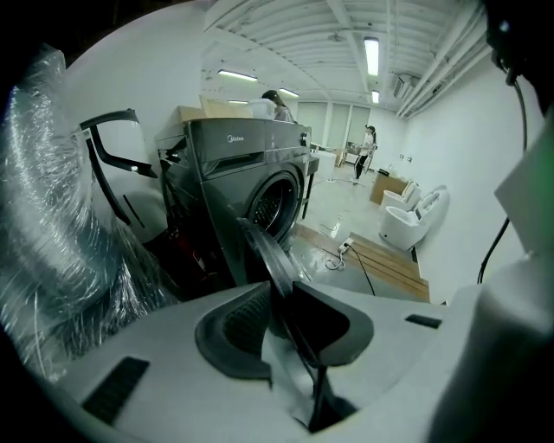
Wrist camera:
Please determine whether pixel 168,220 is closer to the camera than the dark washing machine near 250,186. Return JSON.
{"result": false}
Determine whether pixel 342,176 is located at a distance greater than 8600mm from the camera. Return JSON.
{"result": false}
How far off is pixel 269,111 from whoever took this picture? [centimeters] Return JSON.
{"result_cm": 47.6}
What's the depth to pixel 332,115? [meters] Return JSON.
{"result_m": 4.451}
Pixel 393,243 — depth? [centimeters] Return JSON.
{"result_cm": 143.9}
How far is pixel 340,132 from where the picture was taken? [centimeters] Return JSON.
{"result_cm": 465.9}
